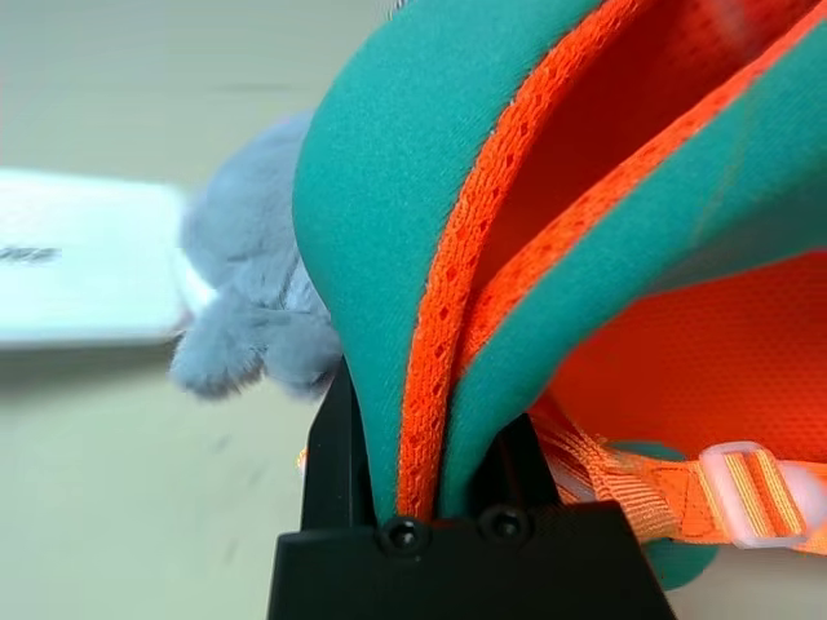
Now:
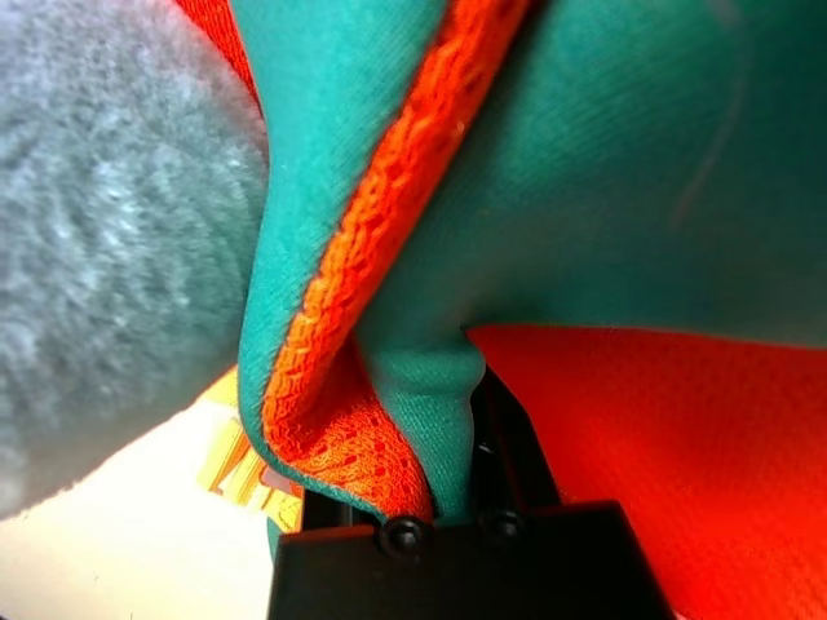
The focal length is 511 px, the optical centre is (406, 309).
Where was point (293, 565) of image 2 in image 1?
on the gripper
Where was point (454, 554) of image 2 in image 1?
on the gripper
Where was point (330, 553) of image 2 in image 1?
on the gripper
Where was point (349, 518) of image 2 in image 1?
on the gripper
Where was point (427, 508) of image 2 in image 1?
on the gripper
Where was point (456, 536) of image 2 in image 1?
on the gripper
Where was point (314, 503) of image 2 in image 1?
on the gripper
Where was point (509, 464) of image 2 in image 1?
on the gripper
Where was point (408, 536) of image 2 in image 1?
on the gripper
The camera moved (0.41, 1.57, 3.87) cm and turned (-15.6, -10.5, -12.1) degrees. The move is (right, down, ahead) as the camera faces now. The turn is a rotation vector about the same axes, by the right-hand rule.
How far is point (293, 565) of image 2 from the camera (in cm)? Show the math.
Match in image 1: it moves with the camera, so can't triangulate
Estimated depth ≈ 6.9 cm
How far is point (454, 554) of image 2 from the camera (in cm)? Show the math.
Match in image 1: it moves with the camera, so can't triangulate
Estimated depth ≈ 6.9 cm
